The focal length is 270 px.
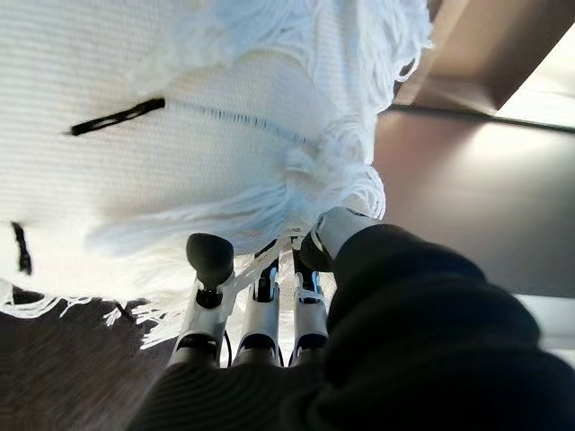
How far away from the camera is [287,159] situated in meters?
0.14

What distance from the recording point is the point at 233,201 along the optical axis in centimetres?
14.3

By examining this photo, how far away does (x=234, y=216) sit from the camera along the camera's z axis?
0.471ft

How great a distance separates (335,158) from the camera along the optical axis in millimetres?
148

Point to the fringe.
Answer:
(216, 214)

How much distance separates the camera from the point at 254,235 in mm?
145

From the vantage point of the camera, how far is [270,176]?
0.14 m

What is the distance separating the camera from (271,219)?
0.14m
